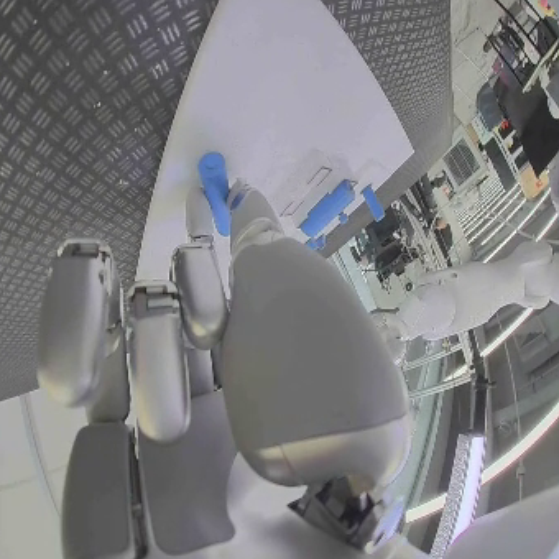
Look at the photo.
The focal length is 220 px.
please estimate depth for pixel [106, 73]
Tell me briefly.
From the lens, pixel [106, 73] is about 48 millimetres away.
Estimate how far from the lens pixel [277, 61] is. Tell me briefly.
Pixel [277, 61] sits 83 millimetres from the camera.
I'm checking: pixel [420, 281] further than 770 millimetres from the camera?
No.
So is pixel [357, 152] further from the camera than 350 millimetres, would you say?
No.
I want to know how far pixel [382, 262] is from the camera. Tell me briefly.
The camera is separated from pixel [382, 262] by 1829 millimetres.
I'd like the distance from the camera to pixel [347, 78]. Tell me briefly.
The distance from the camera to pixel [347, 78] is 114 millimetres.
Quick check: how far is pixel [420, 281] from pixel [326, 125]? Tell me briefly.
Measured in 3D, the distance from pixel [420, 281] to pixel [326, 125] is 390 millimetres.
